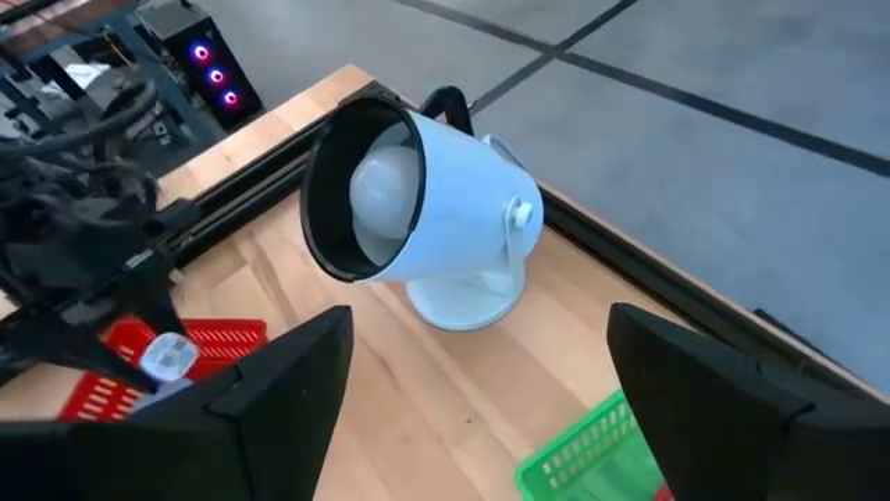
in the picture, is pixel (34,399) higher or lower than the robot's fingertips Pixel (34,399) is lower in the picture.
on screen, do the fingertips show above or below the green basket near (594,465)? The fingertips appear above the green basket near (594,465) in the camera image.
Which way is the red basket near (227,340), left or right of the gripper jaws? Hmm, left.
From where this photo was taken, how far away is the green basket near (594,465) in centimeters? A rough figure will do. It's roughly 29 centimetres from the lens.
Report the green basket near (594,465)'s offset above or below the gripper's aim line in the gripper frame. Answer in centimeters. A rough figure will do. It's 17 centimetres down.
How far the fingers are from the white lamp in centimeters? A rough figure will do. Estimated at 13 centimetres.
